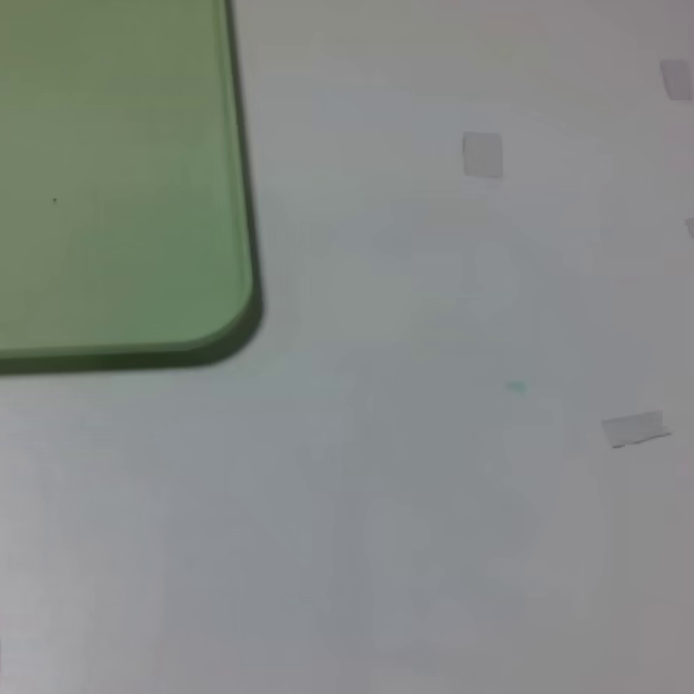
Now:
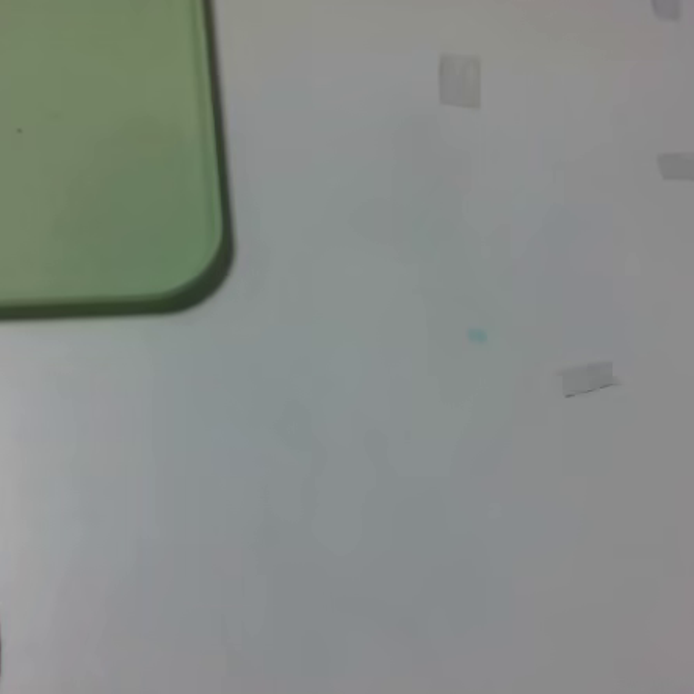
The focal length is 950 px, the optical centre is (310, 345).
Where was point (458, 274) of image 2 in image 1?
[491, 329]
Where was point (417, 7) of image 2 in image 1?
[436, 92]
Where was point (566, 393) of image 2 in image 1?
[612, 444]
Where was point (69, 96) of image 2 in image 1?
[102, 170]
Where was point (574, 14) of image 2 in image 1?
[588, 97]
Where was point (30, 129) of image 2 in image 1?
[63, 198]
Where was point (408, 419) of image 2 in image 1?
[447, 469]
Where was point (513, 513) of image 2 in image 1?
[566, 567]
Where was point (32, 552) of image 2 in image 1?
[50, 606]
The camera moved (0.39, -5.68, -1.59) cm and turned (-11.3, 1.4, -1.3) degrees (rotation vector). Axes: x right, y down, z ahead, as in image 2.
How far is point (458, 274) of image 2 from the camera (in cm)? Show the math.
Match in image 1: (491, 329)
Lens distortion: small
Corrected for the turn = (491, 329) rotated by (11.3, -1.4, 1.3) degrees = (473, 143)
Shift in y = 143 - 274 = -131 px
Pixels from centre = 143 - 345 = -202 px
Depth = (focal length * move down - pixels from centre * move ahead) / shift = (950 * (-5.68) - (-202) * (-1.59)) / (-131) = (-5396 - 321.18) / (-131) = -5717.18 / (-131) = 43.6 cm
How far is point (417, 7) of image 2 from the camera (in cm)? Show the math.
Match in image 1: (436, 92)
Lens distortion: small
Corrected for the turn = (436, 92) rotated by (11.3, -1.4, 1.3) degrees = (429, -119)
Shift in y = -119 - 7 = -126 px
Pixels from centre = -119 - 345 = -464 px
Depth = (focal length * move down - pixels from centre * move ahead) / shift = (950 * (-5.68) - (-464) * (-1.59)) / (-126) = (-5396 - 737.76) / (-126) = -6133.76 / (-126) = 48.7 cm
